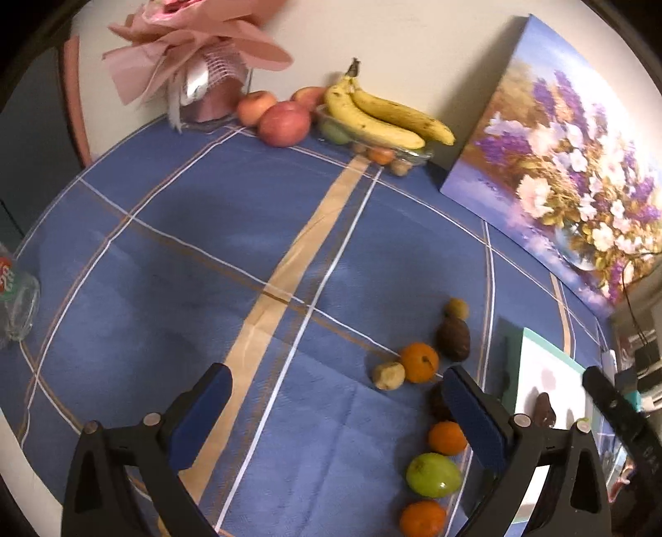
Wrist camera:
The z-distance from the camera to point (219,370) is 0.092 m.
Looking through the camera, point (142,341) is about 0.164 m away.
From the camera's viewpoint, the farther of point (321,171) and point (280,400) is point (321,171).
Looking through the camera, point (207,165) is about 0.274 m away.
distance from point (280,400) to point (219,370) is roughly 0.098 m
